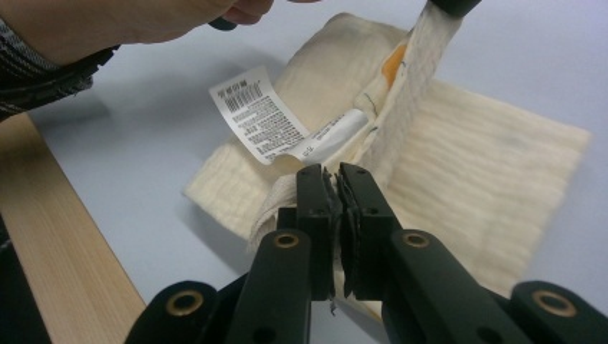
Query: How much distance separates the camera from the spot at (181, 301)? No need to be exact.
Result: 5 cm
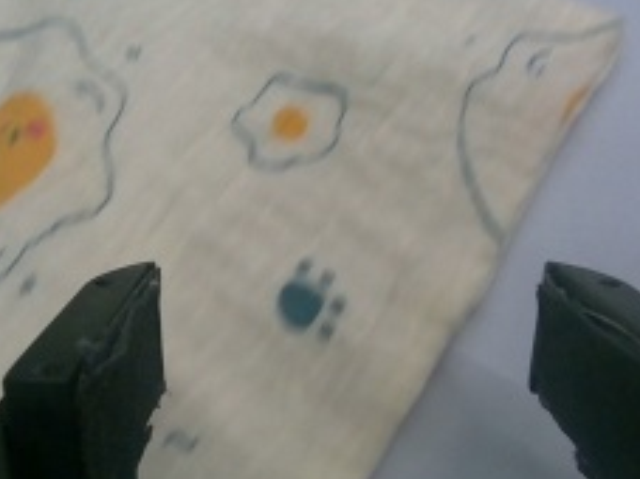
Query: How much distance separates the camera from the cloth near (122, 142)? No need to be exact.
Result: 16 cm
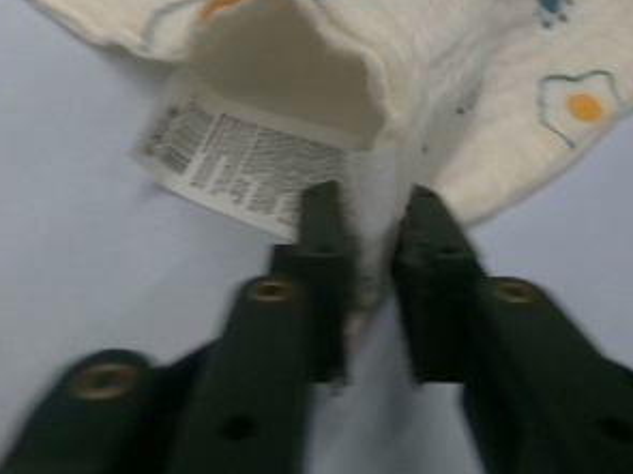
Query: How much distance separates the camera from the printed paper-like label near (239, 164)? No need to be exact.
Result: 11 cm
